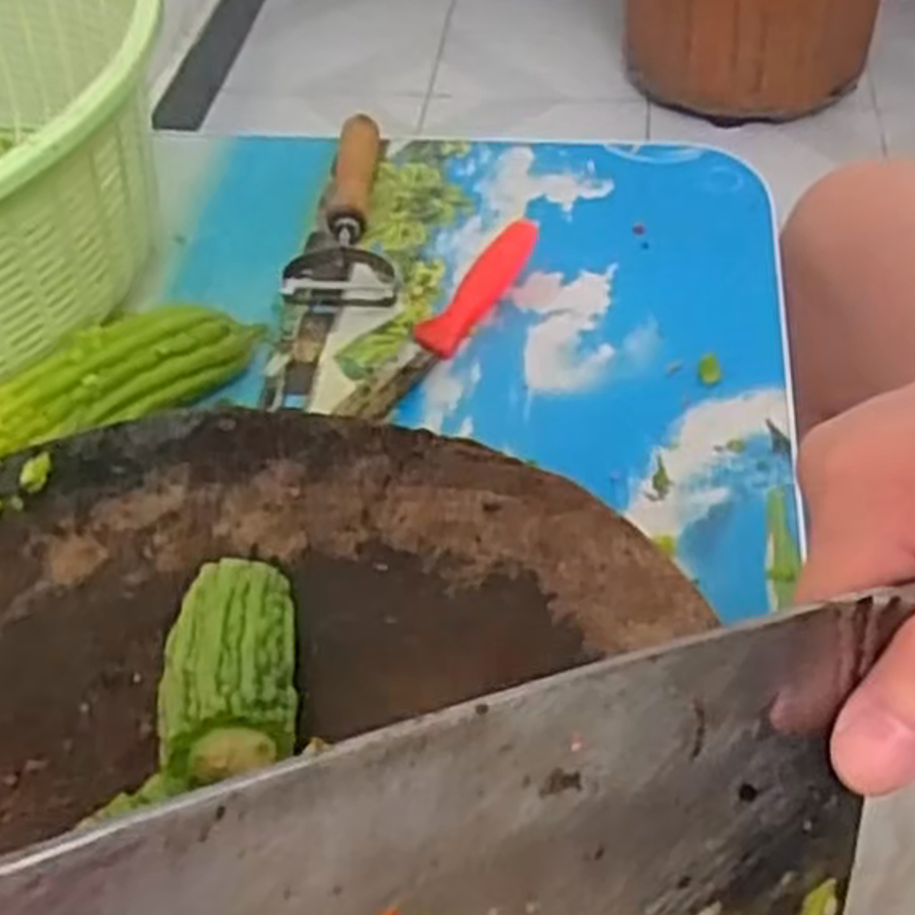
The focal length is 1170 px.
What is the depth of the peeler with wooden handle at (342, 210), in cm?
57.0
